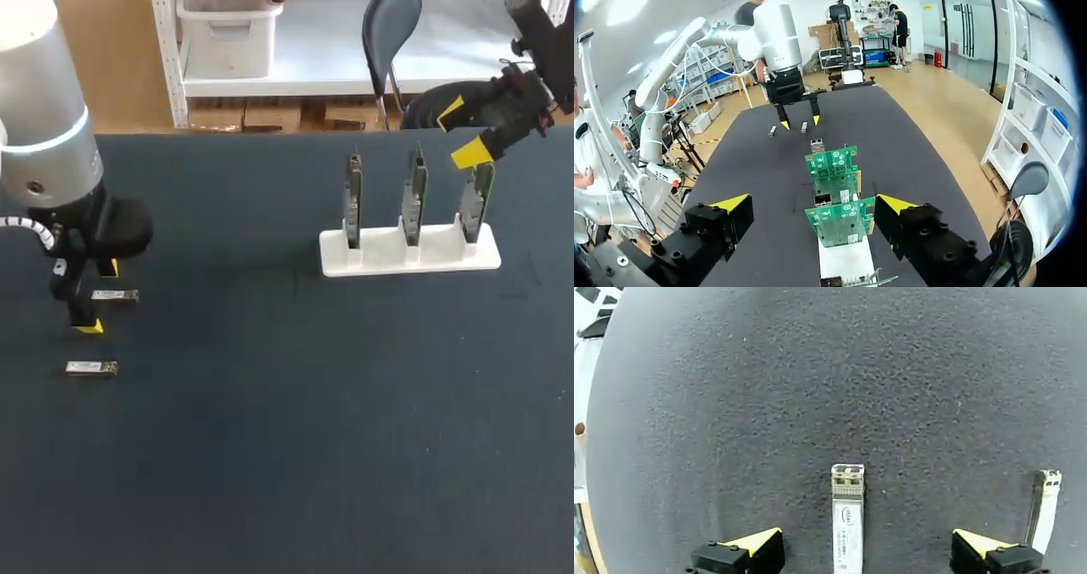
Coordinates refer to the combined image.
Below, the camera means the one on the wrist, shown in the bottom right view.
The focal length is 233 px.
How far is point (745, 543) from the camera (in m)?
0.083
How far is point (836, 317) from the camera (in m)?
0.109
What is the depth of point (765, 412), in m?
0.108
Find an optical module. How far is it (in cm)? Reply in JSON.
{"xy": [848, 535], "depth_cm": 10.0}
